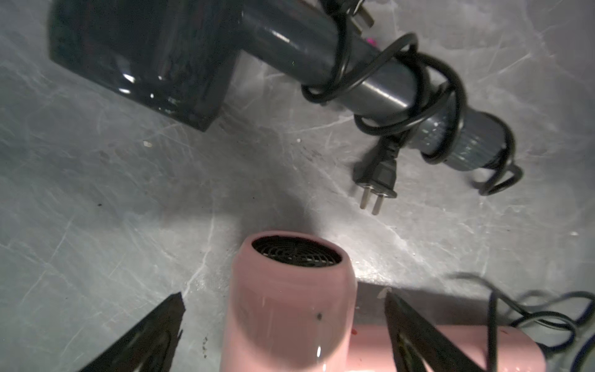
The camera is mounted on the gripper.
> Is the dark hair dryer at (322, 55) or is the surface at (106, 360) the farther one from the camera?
The farther one is the dark hair dryer at (322, 55).
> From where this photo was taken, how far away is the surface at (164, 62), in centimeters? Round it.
The depth is 9cm.
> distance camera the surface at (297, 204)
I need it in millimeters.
Roughly 158mm from the viewpoint.
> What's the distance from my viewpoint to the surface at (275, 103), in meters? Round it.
About 0.15m from the camera.
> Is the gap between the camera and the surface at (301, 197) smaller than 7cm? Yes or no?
No.
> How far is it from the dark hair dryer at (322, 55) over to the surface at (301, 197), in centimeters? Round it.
About 9cm, straight-line.
